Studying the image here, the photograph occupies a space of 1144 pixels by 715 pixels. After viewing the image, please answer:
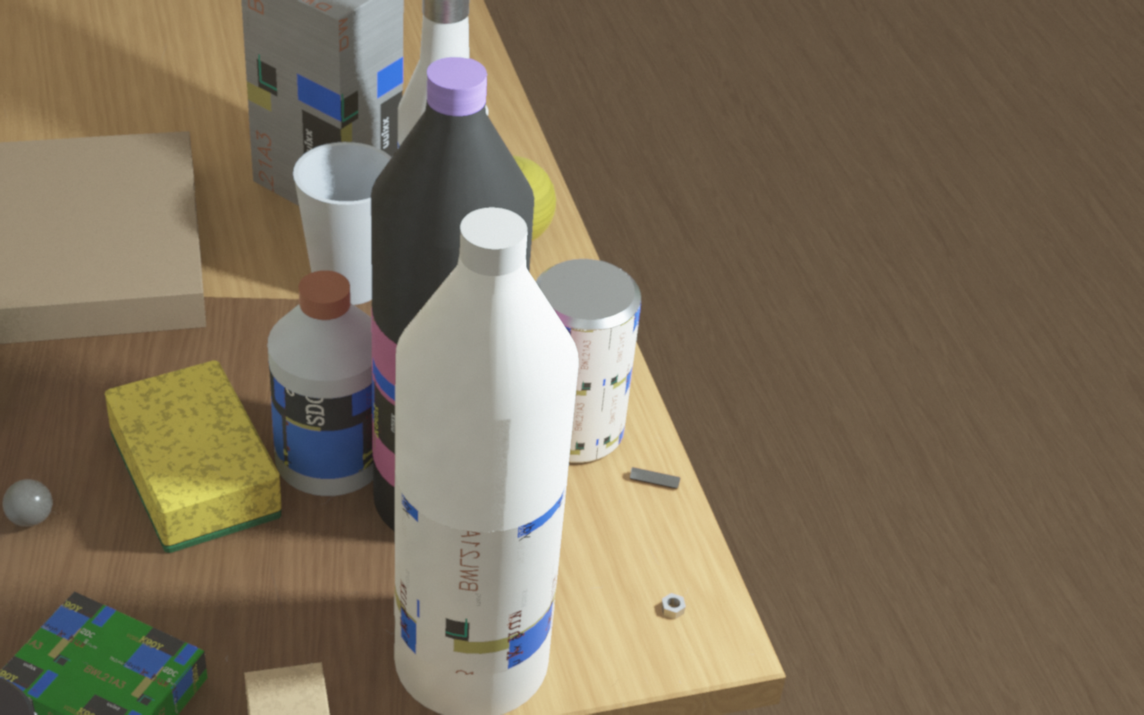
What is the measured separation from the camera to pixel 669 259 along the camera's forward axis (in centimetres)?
254.1

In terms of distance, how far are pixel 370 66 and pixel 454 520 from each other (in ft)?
1.51

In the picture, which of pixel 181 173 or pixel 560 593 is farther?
pixel 181 173

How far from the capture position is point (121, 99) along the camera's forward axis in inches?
53.88

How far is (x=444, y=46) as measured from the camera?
1.10m

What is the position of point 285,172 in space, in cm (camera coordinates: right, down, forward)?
(-21.2, -13.7, 127.0)

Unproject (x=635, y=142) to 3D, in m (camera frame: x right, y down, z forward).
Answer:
(0.101, -0.346, 2.758)

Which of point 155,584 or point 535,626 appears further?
point 155,584

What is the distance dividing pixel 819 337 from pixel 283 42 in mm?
1373

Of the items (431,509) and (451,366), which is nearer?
(451,366)

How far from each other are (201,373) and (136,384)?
4.1 cm

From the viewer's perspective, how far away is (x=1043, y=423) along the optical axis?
2.33 meters

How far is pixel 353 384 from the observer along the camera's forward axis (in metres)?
1.01

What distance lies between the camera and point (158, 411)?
1.06 meters

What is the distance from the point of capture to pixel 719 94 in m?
2.88

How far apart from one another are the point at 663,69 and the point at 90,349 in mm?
1900

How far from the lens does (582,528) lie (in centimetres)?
106.4

